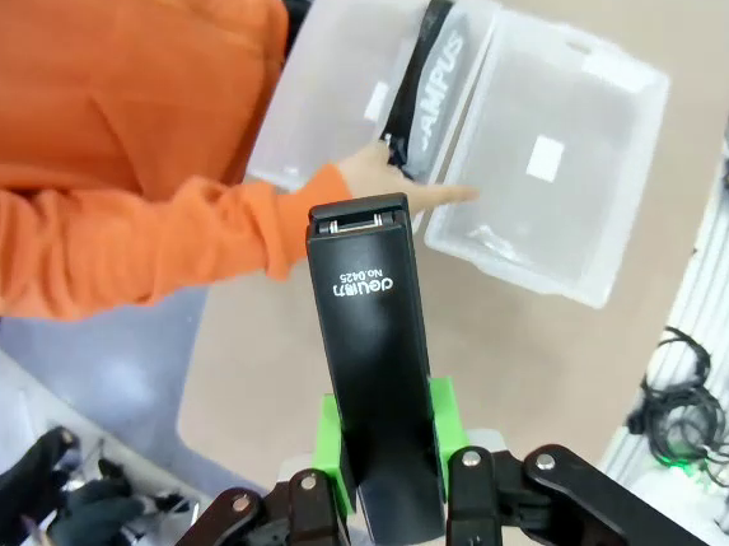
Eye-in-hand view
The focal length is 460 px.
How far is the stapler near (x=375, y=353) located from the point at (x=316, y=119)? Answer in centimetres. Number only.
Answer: 50.9
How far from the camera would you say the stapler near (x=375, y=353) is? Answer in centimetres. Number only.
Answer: 13.1
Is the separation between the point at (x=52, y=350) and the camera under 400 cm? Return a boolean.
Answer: True
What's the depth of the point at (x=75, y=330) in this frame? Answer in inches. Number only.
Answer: 61.6
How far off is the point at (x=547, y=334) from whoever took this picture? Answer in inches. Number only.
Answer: 21.9
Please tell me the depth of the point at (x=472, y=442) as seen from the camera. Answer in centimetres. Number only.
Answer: 11.9
